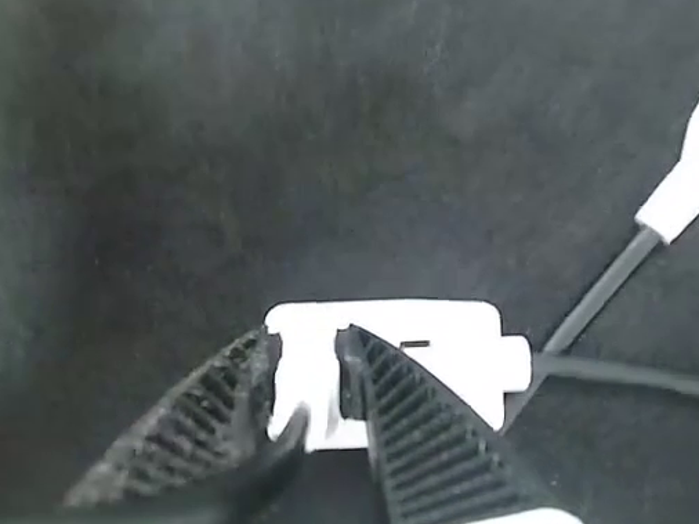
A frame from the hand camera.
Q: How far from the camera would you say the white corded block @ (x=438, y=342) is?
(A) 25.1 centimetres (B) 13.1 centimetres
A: B
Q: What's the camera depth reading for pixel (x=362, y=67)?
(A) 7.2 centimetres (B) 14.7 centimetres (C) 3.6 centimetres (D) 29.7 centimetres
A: B
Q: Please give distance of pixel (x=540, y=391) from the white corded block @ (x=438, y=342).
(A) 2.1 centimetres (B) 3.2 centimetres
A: B
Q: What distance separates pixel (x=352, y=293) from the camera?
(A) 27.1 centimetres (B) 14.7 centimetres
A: B
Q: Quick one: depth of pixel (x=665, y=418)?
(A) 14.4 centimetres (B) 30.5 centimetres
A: A
